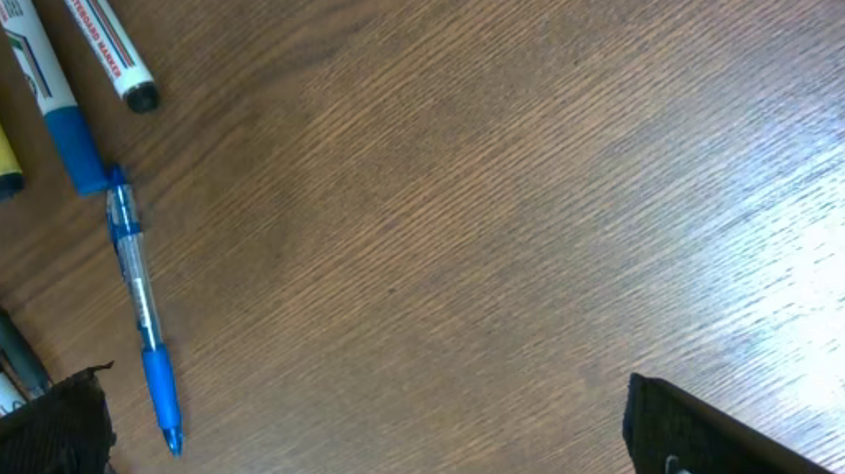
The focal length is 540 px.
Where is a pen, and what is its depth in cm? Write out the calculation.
Pixel: (122, 219)
Endpoints: (112, 172), (175, 455)
Size in the image = √((175 - 112)² + (455 - 172)²) = 290 px
Real size ≈ 14.0 cm
Depth = focal length × real size / size in the image = 540 × 14.0 / 290 = 26.1 cm
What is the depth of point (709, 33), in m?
0.198
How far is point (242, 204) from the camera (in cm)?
24.2
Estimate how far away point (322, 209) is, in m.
0.236
